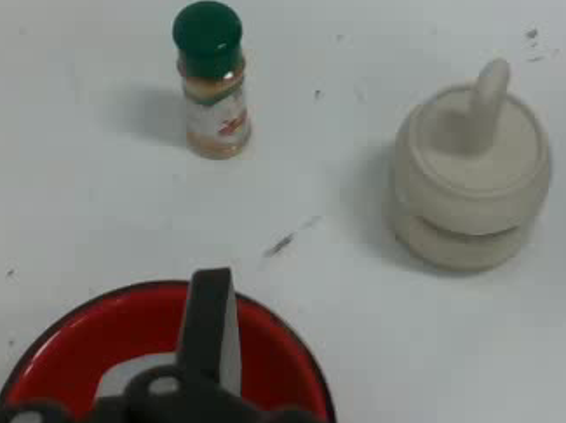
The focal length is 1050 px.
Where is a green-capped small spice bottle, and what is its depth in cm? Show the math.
Pixel: (206, 28)
Edge pixels: (184, 82), (243, 76)
Apparent span = √((243 − 184)² + (82 − 76)²) = 59 px
Physical span ≈ 3.1 cm
Distance = focal length × physical span / apparent span = 1050 × 3.1 / 59 = 55.2 cm
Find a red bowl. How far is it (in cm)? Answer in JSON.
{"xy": [133, 321], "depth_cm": 50.5}
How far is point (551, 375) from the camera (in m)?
0.54
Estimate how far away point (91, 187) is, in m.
0.60
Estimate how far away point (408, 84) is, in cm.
64.1
